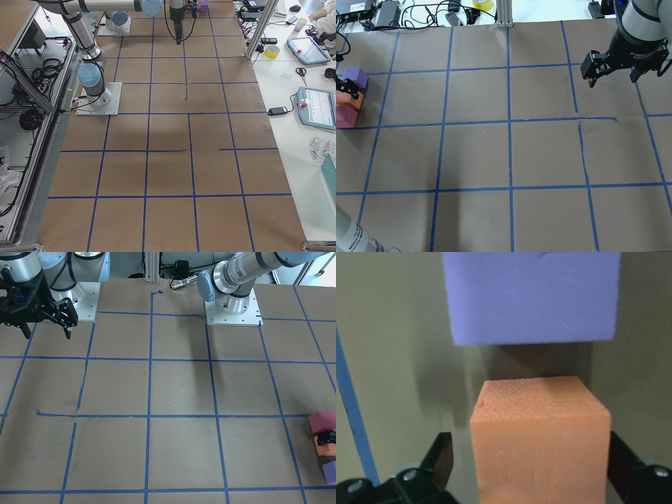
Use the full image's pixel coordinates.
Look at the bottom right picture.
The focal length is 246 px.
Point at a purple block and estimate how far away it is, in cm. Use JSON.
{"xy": [533, 297], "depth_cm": 8.6}
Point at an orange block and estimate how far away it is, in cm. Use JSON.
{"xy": [540, 431], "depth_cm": 10.5}
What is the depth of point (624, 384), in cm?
15.8
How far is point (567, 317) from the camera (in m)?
0.088
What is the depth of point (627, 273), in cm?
14.0
